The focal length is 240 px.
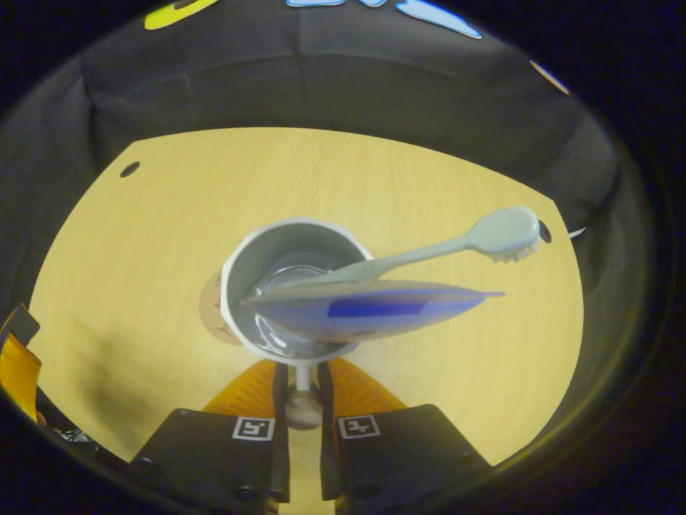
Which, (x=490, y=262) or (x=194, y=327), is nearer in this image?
(x=194, y=327)

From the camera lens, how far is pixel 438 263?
0.838 ft

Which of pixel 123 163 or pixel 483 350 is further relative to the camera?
pixel 123 163

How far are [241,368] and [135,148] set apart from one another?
25.89 inches

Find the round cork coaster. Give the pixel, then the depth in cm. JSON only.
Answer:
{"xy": [211, 314], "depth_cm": 19.9}

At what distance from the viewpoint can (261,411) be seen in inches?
2.84

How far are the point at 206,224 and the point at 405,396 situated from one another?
0.319 m

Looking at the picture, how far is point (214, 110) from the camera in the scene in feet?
1.268

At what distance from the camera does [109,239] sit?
218 millimetres

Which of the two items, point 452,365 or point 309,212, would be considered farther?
point 309,212

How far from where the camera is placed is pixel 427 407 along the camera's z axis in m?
0.071

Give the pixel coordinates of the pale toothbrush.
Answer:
(471, 243)

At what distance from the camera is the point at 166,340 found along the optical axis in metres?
0.175

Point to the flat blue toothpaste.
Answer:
[371, 310]

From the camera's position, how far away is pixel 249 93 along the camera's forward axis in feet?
1.154

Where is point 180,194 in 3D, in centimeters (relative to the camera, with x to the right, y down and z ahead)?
(-24.0, -11.3, 27.2)

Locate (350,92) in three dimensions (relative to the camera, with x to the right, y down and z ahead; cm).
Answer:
(3.6, -37.2, 34.7)

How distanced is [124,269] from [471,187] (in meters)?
0.555

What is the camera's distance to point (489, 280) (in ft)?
0.823

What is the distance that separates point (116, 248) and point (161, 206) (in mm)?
104
